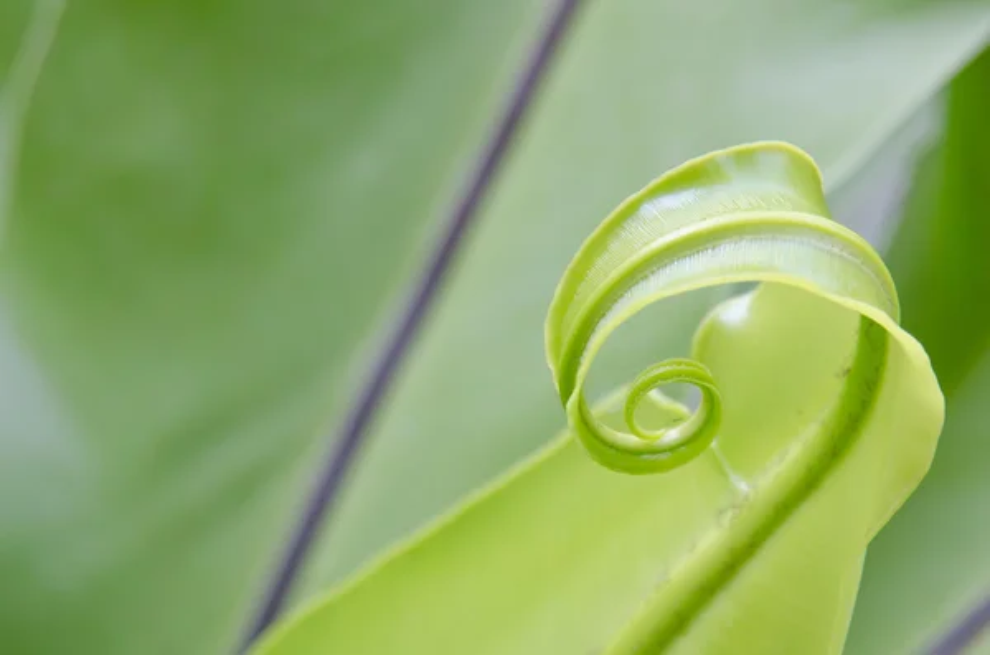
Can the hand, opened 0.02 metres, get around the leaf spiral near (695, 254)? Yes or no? no
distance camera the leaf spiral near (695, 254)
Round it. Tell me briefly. About 0.16 metres from the camera.
